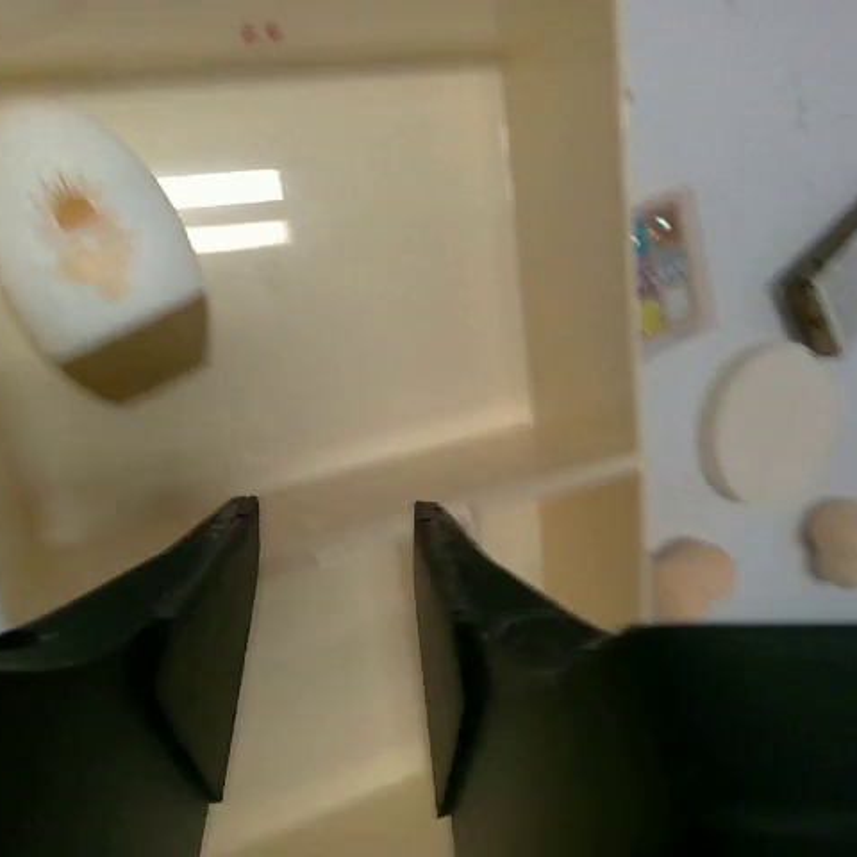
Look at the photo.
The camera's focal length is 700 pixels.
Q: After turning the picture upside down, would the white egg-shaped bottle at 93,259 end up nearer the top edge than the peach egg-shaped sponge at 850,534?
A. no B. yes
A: A
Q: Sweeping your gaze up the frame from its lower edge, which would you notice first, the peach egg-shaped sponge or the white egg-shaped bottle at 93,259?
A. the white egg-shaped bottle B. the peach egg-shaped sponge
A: B
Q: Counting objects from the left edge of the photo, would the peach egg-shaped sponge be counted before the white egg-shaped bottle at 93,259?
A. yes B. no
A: B
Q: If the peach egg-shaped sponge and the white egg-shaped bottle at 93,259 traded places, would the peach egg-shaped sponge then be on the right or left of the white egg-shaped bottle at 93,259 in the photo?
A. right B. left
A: B
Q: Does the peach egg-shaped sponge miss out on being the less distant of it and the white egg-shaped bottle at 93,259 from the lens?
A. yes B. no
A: A
